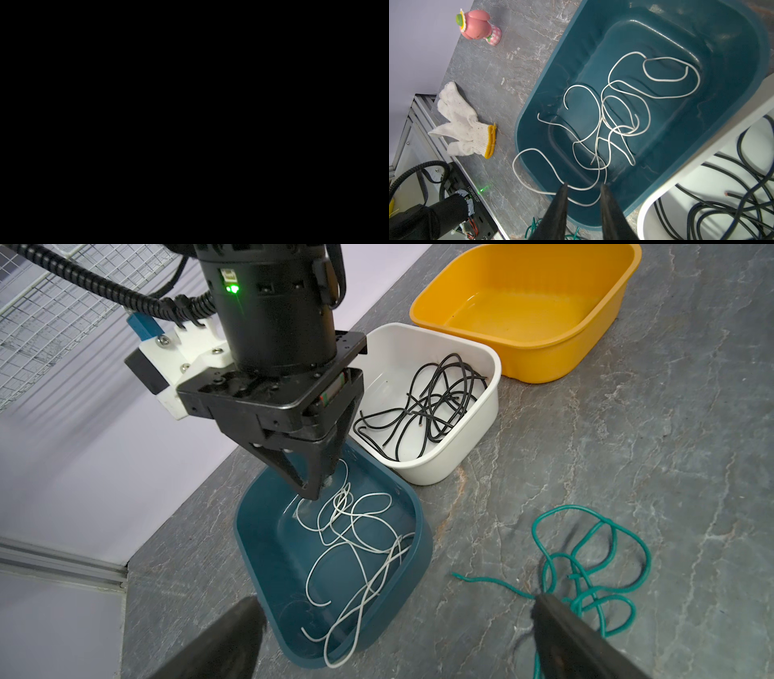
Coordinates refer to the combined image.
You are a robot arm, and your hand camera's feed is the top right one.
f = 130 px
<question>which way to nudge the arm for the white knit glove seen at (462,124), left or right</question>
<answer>left</answer>
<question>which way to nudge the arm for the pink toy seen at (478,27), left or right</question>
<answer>left</answer>
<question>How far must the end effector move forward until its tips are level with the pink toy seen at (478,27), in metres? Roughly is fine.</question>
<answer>0.21</answer>
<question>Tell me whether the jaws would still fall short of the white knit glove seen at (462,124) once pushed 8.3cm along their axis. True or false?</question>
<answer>true</answer>
